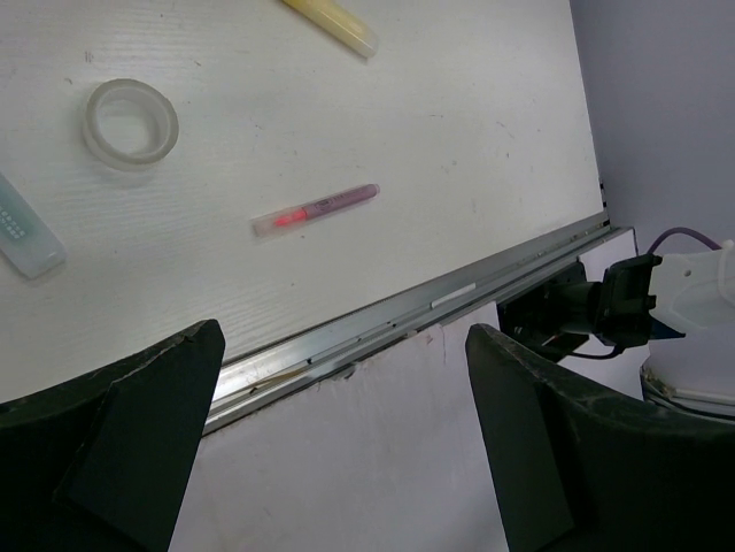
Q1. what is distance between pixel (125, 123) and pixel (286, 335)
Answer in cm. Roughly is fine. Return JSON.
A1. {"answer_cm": 18}

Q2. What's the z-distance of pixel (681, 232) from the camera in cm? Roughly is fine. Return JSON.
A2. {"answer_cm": 68}

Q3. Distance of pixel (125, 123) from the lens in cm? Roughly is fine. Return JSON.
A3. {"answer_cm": 27}

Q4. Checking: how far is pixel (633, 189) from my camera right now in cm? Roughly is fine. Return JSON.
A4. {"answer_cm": 71}

